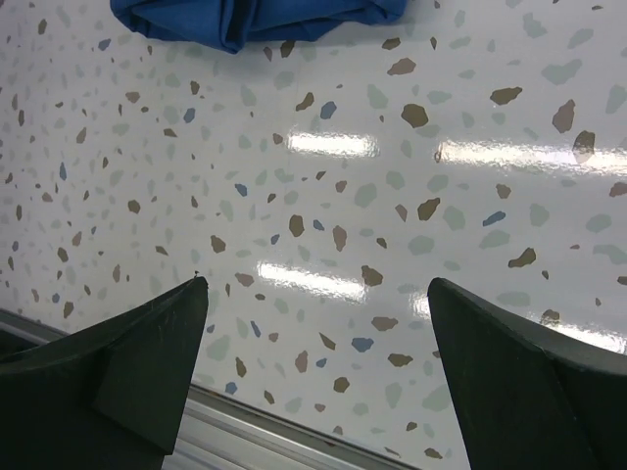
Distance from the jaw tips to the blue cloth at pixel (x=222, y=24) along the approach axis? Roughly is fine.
20 cm
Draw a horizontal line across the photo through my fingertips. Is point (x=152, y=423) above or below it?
below
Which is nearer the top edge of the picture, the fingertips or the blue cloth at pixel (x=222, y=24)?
the blue cloth at pixel (x=222, y=24)
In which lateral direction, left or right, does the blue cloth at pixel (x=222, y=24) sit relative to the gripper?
left
